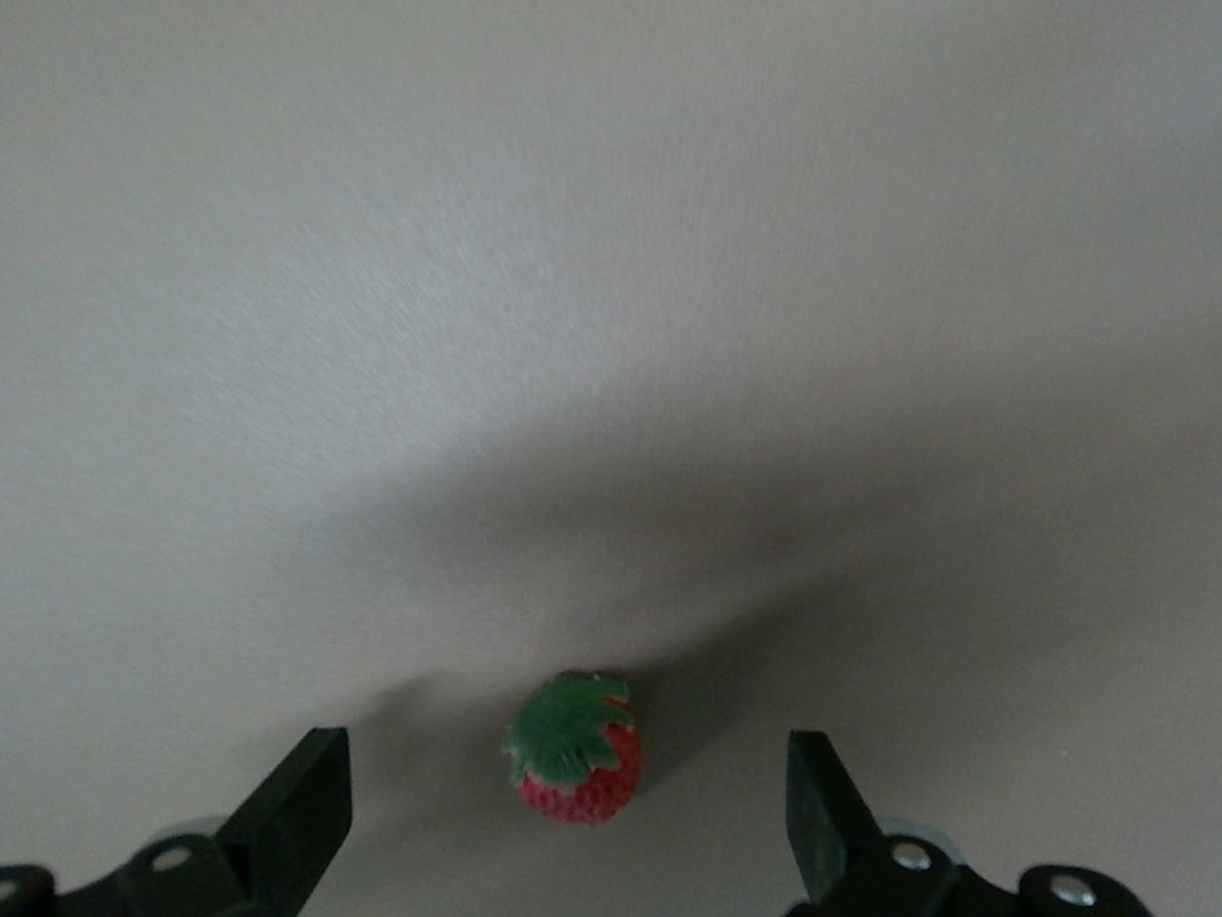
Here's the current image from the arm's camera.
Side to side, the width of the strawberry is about 3 cm.
